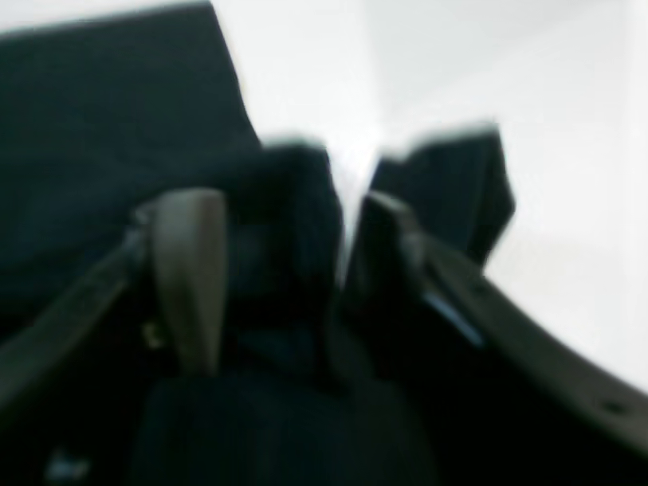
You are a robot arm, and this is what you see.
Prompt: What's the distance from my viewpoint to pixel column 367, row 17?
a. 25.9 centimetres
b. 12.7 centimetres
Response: a

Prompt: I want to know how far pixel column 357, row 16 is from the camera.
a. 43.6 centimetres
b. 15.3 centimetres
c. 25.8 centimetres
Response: c

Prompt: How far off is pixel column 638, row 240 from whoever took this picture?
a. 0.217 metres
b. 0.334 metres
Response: a

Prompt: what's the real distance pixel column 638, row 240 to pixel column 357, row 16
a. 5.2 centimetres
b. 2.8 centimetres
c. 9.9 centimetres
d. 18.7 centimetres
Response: d

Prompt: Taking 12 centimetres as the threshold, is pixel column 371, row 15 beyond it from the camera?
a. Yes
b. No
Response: a

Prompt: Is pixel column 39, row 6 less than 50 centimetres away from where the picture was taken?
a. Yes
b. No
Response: a

